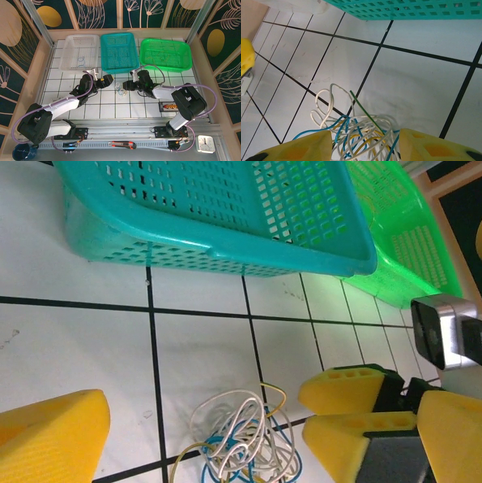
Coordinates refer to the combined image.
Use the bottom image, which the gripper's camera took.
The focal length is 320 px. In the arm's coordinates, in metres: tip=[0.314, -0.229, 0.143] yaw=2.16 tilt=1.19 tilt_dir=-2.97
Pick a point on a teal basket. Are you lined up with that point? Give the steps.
Teal basket: pixel (202, 174)
Spot straight below the gripper: (87, 443)
Offset right in the image ≈ 0.040 m
Offset up in the image ≈ 0.245 m
Image right, in the arm's axes = (cos(yaw), sin(yaw)) = (cos(2.16), sin(2.16)) = (-0.556, 0.831)
Image up, in the arm's axes = (-sin(yaw), cos(yaw)) = (-0.831, -0.556)
Move = offset right · image right + offset up · image up = 0.040 · (-0.556, 0.831) + 0.245 · (-0.831, -0.556) = (-0.226, -0.103) m
Goal = tip + move = (0.314, -0.229) + (-0.226, -0.103) = (0.088, -0.332) m
Length of the move = √((-0.226)² + (-0.103)²) = 0.248 m
Lined up (within 0.02 m)? 0.248 ≥ 0.02, so no
